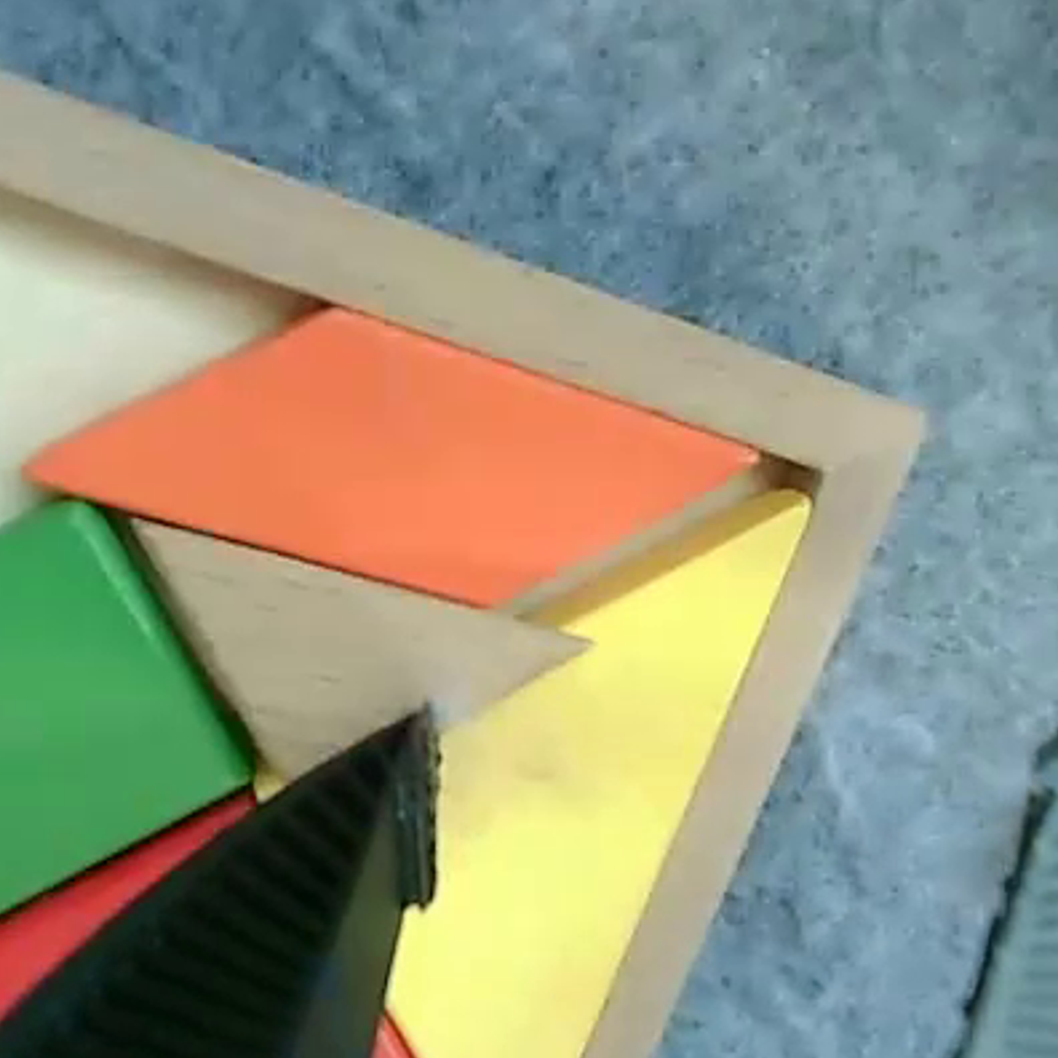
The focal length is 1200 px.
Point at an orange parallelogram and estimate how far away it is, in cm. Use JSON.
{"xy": [394, 452], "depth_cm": 12.2}
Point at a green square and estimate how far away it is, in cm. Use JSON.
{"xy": [4, 706], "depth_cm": 12.2}
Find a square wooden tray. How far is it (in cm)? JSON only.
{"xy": [420, 249], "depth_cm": 11.6}
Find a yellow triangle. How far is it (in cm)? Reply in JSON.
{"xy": [591, 816], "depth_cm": 13.7}
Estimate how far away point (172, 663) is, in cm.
12.4
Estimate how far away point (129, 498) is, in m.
0.119
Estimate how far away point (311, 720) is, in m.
0.130
